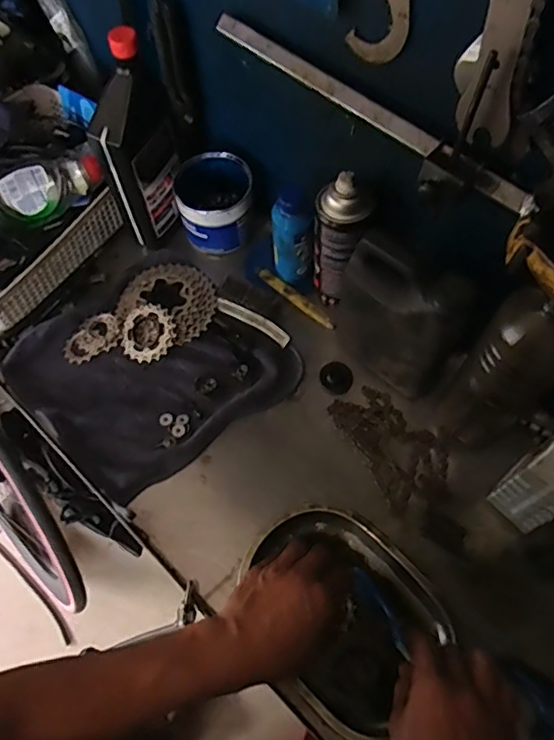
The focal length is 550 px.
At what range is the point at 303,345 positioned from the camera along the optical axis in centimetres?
68.8

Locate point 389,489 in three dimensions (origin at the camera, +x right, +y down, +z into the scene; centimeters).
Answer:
(12.3, 13.0, 60.2)

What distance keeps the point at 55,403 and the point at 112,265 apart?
20.8 centimetres

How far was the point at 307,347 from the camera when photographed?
68.7 centimetres

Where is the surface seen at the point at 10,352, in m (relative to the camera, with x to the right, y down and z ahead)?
(-0.326, -0.021, 0.675)

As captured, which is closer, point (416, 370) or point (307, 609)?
point (307, 609)

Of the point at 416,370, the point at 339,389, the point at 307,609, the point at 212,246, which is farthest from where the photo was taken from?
the point at 212,246

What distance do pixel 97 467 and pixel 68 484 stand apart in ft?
0.976

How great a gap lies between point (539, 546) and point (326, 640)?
0.250 m

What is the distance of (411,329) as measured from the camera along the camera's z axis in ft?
1.780

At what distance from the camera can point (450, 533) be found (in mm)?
588

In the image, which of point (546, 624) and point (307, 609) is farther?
point (546, 624)

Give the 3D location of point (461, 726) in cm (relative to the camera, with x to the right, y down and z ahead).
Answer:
(13.6, 26.1, 40.4)

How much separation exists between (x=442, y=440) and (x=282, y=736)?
907mm

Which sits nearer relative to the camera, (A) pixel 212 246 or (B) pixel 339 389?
(B) pixel 339 389

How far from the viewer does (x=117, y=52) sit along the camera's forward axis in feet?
1.888

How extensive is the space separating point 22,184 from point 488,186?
54.5 cm

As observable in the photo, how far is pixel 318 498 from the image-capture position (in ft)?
1.966

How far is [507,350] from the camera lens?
1.490ft

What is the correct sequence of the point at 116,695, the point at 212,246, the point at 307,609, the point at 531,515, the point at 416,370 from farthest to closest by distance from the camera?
the point at 212,246 > the point at 416,370 > the point at 531,515 > the point at 307,609 > the point at 116,695

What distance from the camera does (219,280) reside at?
2.410 ft

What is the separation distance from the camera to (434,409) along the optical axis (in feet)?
2.127

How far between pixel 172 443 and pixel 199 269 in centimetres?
25.4
